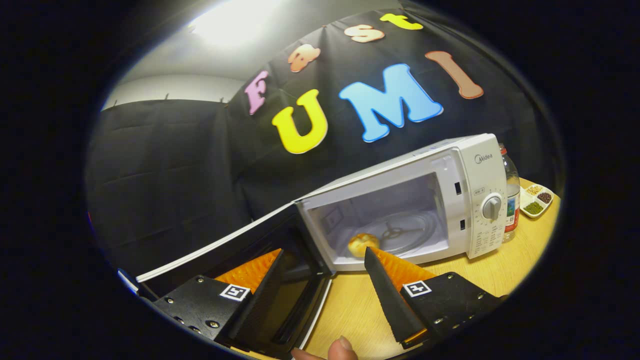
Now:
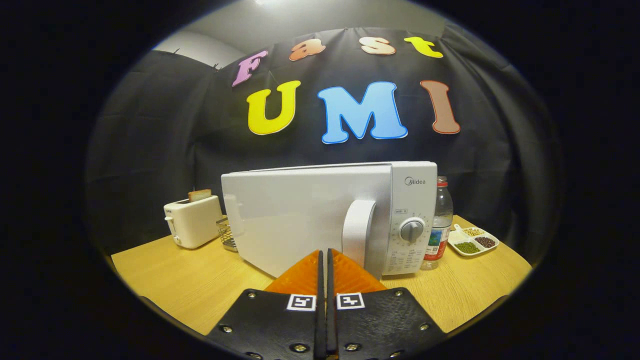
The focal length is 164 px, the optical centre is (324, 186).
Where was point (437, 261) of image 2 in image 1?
[514, 230]
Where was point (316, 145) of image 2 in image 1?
[360, 147]
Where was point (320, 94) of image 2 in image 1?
[341, 95]
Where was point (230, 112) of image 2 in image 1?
[262, 139]
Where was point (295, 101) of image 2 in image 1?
[322, 110]
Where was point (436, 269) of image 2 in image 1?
[514, 238]
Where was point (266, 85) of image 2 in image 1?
[285, 103]
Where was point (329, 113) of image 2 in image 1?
[359, 111]
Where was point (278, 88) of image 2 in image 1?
[298, 102]
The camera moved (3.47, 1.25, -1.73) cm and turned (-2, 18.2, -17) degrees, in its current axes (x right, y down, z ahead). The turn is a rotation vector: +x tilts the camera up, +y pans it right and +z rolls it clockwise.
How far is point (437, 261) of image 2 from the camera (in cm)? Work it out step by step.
In image 1: (514, 230)
Lens distortion: too large to triangulate
Estimated depth ≈ 24.0 cm
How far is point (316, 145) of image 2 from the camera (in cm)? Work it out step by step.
In image 1: (360, 147)
Lens distortion: too large to triangulate
Estimated depth ≈ 63.1 cm
